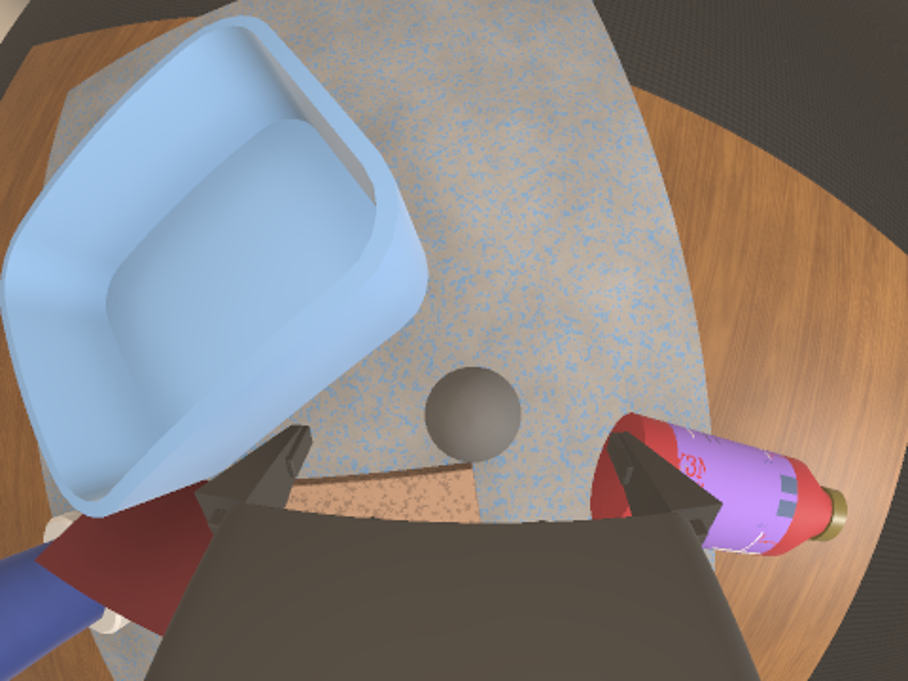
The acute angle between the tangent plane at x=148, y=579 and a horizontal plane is 68°.
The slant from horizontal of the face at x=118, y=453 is 90°.
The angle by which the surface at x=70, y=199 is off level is 90°.
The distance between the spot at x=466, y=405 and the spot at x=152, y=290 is 19.4 centimetres.
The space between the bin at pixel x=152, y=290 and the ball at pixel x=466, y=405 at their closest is 3.1 centimetres.
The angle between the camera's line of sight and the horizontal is 85°.
